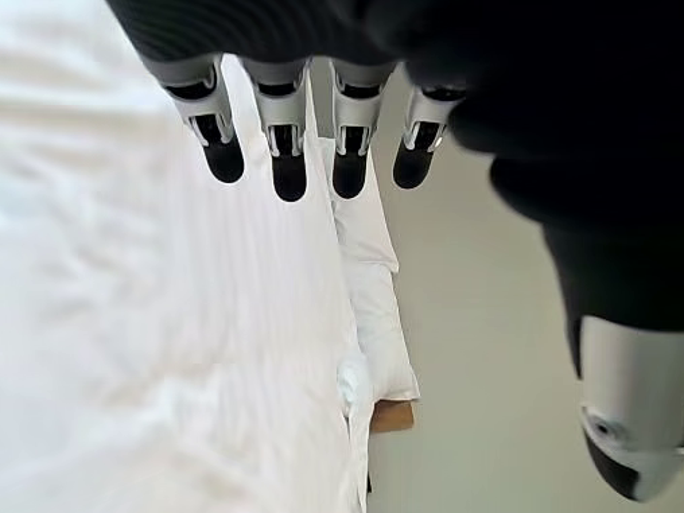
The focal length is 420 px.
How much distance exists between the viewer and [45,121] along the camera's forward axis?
10.18 inches

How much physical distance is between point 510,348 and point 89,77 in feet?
4.471

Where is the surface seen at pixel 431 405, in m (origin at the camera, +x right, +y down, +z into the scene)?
(0.301, 0.504, 1.388)

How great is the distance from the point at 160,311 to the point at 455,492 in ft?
4.233

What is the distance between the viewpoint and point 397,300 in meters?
1.483

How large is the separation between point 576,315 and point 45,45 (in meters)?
0.325

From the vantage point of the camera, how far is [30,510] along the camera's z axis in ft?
0.650

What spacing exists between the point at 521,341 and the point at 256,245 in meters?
1.105

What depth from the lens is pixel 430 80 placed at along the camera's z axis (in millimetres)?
63

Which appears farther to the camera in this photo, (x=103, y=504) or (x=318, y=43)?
(x=103, y=504)

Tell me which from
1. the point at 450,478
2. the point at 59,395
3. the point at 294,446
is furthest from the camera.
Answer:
the point at 450,478

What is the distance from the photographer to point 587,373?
7.9 centimetres

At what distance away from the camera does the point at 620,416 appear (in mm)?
78

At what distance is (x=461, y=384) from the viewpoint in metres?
1.383

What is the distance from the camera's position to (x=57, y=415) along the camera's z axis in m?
0.224

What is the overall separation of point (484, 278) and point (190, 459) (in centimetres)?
124.9

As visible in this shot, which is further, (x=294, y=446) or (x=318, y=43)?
(x=294, y=446)

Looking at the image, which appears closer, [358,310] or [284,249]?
[284,249]

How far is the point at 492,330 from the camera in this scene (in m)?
1.394

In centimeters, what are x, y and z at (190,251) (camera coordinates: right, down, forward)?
(-14.0, -0.5, 39.2)

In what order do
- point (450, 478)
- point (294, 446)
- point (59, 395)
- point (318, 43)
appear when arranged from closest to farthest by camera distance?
point (318, 43) → point (59, 395) → point (294, 446) → point (450, 478)

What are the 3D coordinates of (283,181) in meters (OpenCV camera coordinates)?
(-0.023, -0.030, 0.172)

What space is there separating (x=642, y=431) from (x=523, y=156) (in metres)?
0.058
